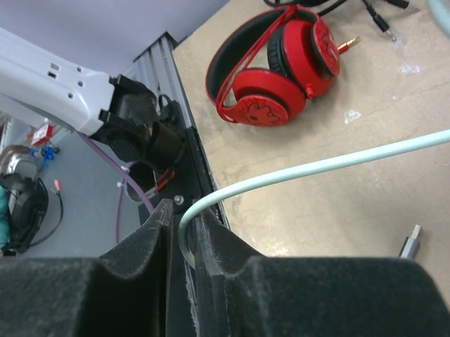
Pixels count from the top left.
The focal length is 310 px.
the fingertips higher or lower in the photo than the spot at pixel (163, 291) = Higher.
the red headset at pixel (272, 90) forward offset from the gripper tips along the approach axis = 18.5 centimeters.
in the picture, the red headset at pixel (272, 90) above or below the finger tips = Above.
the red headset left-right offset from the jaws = Right by 9.2 centimeters.
